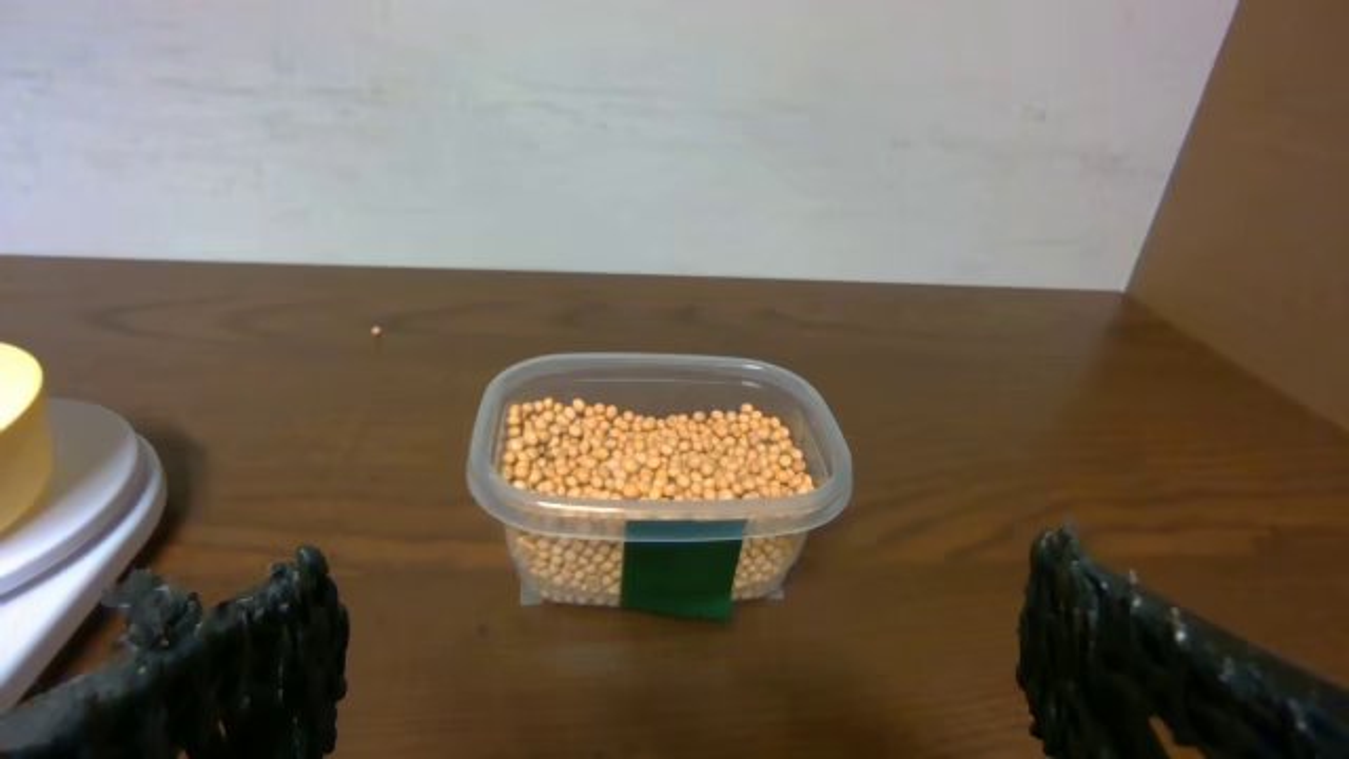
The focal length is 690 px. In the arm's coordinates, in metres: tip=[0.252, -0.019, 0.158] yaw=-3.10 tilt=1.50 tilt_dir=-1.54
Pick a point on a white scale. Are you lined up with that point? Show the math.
White scale: pixel (68, 549)
Where the gripper would land if it went straight down: below the image
Gap right in the image: about -0.228 m
Gap up in the image: about 0.132 m
Image right, in the arm's axes = (cos(yaw), sin(yaw)) = (cos(-3.10), sin(-3.10)) = (-0.999, -0.042)
Image up, in the arm's axes = (-sin(yaw), cos(yaw)) = (0.042, -0.999)
Move = gap right * image right + gap up * image up = -0.228 * (-0.999, -0.042) + 0.132 * (0.042, -0.999) = (0.233, -0.122) m
Goal = tip + move = (0.252, -0.019) + (0.233, -0.122) = (0.485, -0.141) m
Distance to move = sqrt(0.233^2 + (-0.122)^2) = 0.263 m
Lined up (within 0.02 m)? 0.263 >= 0.02, so no
